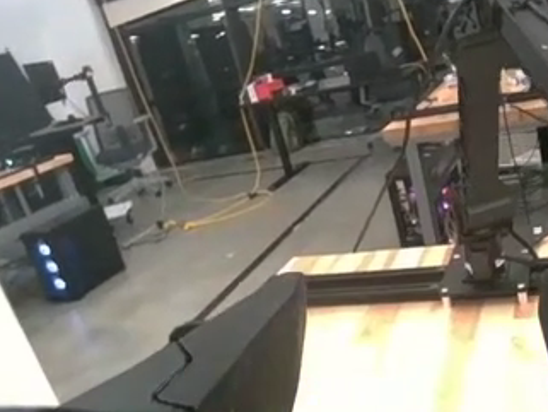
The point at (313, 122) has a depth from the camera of five hundred twenty-one centimetres.
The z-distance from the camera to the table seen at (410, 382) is sixty-five centimetres.
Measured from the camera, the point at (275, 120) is five hundred twenty-two centimetres away.
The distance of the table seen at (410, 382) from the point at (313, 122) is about four hundred sixty-seven centimetres.
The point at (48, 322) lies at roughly three hundred seventy-seven centimetres from the camera.
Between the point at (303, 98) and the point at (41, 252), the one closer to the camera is the point at (41, 252).
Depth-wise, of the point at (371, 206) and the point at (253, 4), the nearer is the point at (371, 206).
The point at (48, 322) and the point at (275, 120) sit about two hundred fifty-three centimetres from each other.
